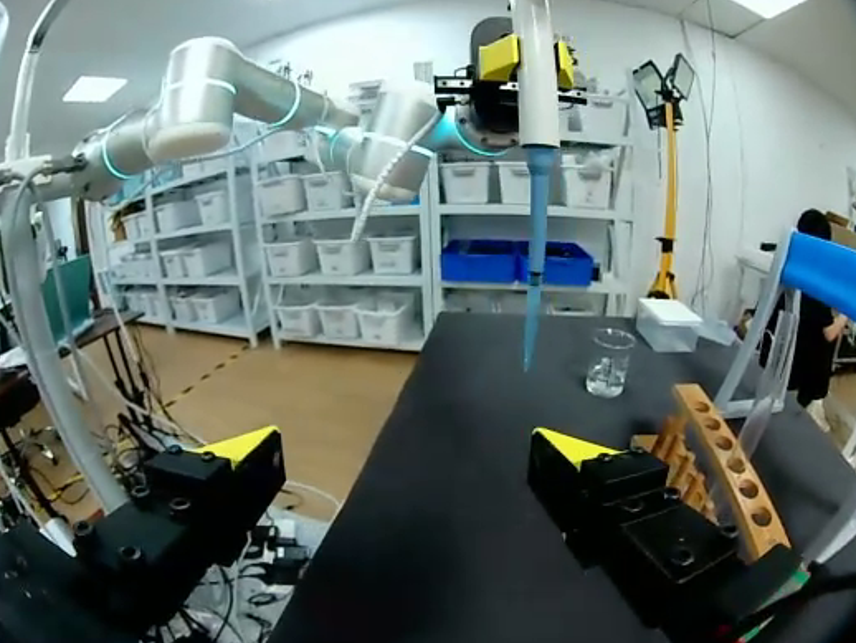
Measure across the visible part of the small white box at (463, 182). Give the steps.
Actual span ≈ 24.7 cm
Edge pixels: (443, 182), (488, 182)
Span in pixels = 488 - 443 = 45 px
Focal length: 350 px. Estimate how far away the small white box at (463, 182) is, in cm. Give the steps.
Distance from the camera = focal length · actual span / span in pixels = 350 · 24.7 / 45 = 192.1 cm
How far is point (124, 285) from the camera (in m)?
3.107
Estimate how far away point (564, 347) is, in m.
0.587
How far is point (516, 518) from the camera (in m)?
0.264
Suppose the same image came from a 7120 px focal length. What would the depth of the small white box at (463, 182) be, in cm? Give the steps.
Distance from the camera = focal length · actual span / span in pixels = 7120 · 24.7 / 45 = 3908.1 cm
